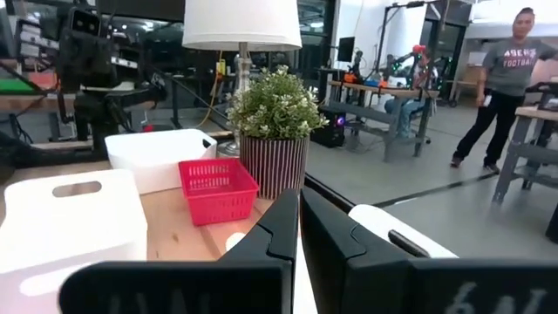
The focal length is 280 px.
I want to know how far the person at (x=511, y=78) is from the camera. Reply in plain English.
I'd say 2.63 metres.
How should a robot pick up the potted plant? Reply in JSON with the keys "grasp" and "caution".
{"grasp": "hold the sides of the pot firmly and keep it upright", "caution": "avoid squeezing the leaves or bumping the lamp"}
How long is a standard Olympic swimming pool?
A standard Olympic swimming pool is 50 metres long.
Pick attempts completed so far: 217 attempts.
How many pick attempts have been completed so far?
217 attempts
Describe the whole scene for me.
A black gripper reaches over a light wooden table holding some containers, a leafy plant and a lamp. Behind it is a workshop-like room with a grey floor and workbenches. Someone stands on the right, and another person is farther back near a bench.
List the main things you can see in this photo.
There is a lamp, a potted plant, a pink basket, white bins, workbenches, people, a black robot arm and the black gripper.
